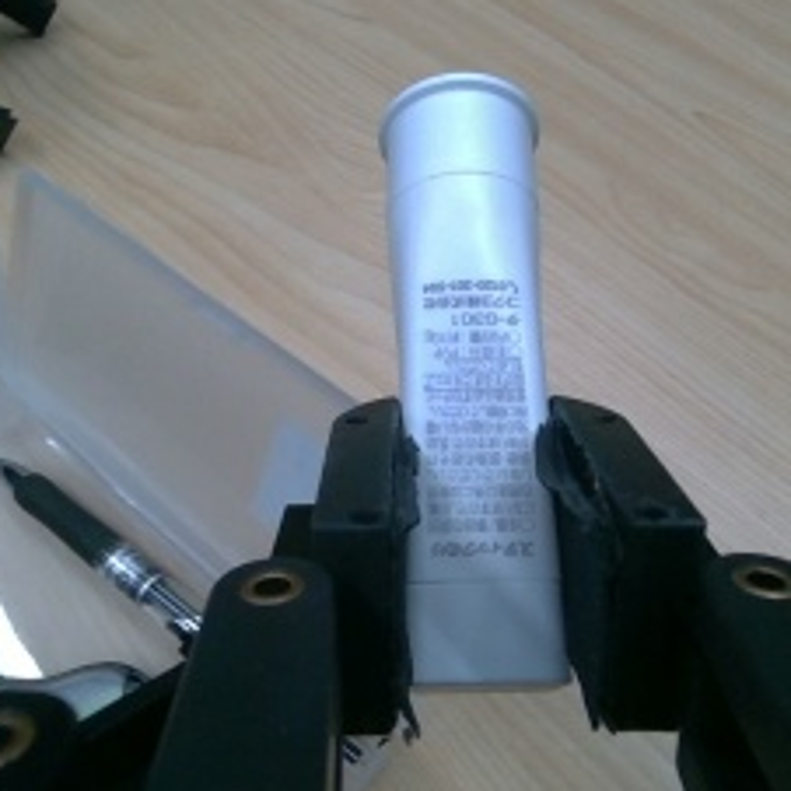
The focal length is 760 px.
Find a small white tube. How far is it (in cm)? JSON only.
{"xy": [481, 558], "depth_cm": 9.1}
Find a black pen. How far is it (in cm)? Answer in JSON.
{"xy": [82, 530], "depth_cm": 22.6}
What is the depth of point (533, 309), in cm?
10.8
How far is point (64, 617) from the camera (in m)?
0.220
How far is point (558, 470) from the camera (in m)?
0.092
